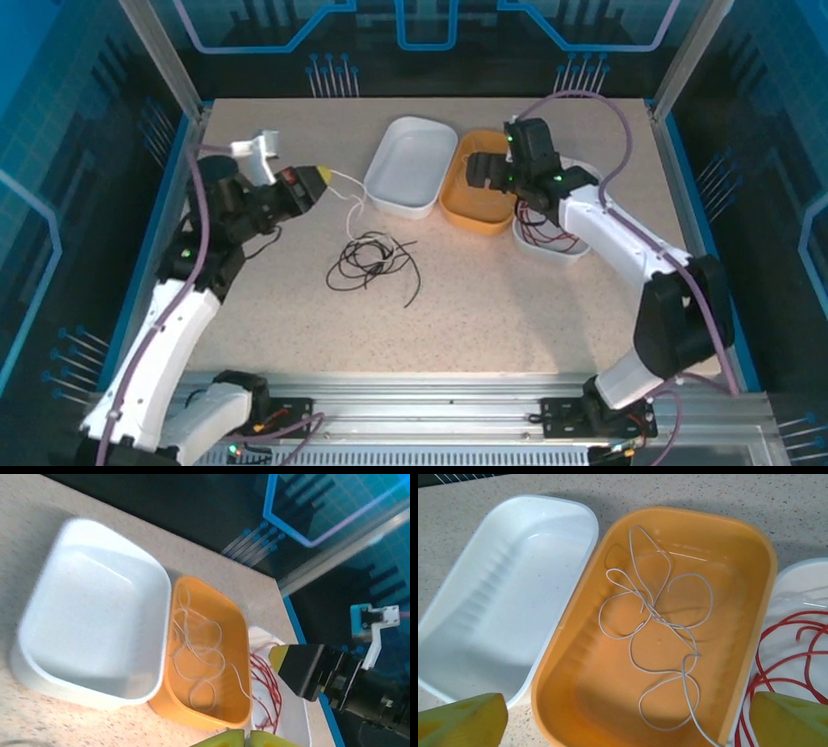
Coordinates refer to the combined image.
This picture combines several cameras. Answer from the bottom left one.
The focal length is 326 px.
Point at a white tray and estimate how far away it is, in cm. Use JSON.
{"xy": [92, 623], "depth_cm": 43.5}
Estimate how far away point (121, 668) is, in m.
0.437
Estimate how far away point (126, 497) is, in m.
0.578
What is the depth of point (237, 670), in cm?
55.6
